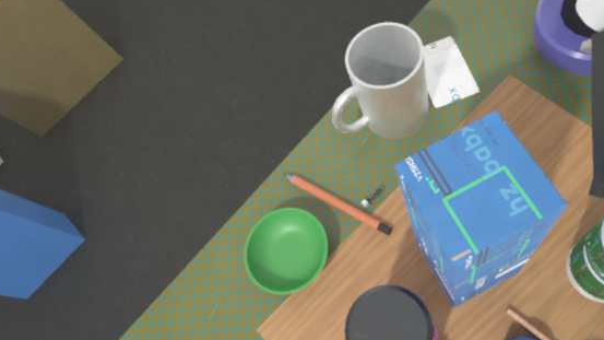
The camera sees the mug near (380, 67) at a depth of 520 mm.
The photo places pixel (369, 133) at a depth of 539 mm.
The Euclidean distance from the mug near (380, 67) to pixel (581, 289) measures 302 mm.
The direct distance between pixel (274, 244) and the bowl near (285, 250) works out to 15 mm.
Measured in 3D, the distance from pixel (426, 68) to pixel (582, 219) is 241 mm.
